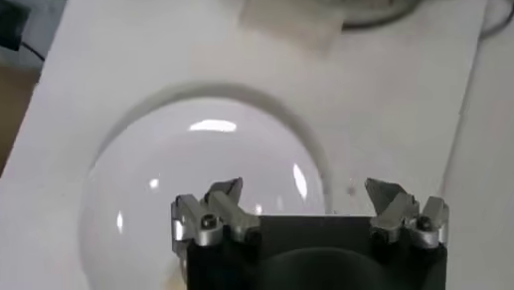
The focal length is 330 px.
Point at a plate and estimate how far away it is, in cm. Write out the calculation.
Location: (208, 140)
Edges: (78, 239), (294, 135)
Apparent size = sqrt((294 - 78)^2 + (239 - 135)^2) = 240 px
Physical size: about 29.2 cm
Depth = focal length * physical size / apparent size = 330 * 29.2 / 240 = 40.1 cm
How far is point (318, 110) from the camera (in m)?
0.481
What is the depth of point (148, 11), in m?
0.437
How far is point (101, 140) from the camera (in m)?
0.421
